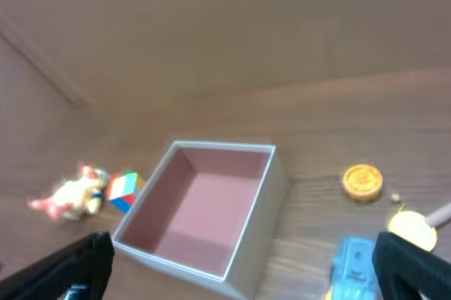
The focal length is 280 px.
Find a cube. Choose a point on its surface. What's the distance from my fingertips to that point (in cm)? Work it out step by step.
Where the fingertips would meet: at (238, 247), depth ≈ 9.5 cm
Cube: at (127, 184), depth ≈ 51.7 cm
Forward = object depth − fingertip depth = 51.7 − 9.5 = 42.2 cm
Right of the fingertips ≈ -21.0 cm
Down from the fingertips ≈ 3.7 cm
Straight-line distance = √(forward² + right² + down²) = √(42.2² + (-21.0)² + 3.7²) = 47.3 cm
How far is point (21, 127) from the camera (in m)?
0.869
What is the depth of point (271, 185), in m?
0.385
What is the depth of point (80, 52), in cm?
75.2
